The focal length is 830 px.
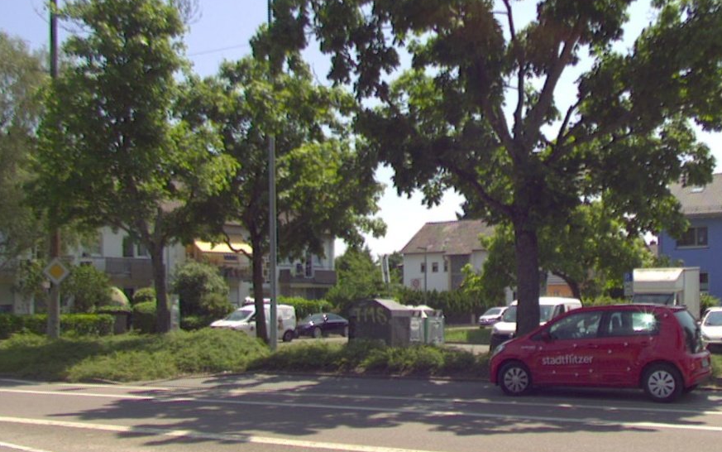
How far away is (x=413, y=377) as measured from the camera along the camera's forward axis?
16729mm

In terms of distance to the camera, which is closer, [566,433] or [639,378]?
[566,433]

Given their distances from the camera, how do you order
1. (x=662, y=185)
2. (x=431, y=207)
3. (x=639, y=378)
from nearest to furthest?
(x=639, y=378) → (x=662, y=185) → (x=431, y=207)

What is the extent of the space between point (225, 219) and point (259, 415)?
18574 mm

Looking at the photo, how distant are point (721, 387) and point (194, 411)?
892 cm

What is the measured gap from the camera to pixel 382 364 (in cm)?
1743

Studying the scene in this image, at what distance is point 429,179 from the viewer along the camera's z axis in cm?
1619

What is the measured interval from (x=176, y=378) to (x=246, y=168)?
951 cm

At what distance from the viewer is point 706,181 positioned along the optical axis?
15.7 m

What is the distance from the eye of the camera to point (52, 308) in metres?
39.7

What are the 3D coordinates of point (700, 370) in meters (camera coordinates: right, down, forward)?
(5.10, 2.09, 11.90)

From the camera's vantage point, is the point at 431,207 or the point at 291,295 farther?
the point at 291,295

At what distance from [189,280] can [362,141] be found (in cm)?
3293

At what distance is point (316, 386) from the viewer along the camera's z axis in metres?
16.9

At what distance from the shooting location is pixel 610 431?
968 centimetres

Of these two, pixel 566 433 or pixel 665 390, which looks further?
pixel 665 390

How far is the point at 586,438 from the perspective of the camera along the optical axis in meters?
9.09

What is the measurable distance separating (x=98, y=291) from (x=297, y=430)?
104ft

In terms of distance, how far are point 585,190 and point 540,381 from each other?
167 inches

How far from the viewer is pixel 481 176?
17811mm

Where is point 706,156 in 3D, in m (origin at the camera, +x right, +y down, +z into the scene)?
(8.53, -1.67, 19.93)

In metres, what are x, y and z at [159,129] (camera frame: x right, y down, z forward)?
(-5.32, -2.46, 22.73)

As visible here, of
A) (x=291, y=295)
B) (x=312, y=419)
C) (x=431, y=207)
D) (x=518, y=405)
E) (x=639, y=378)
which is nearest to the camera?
(x=312, y=419)
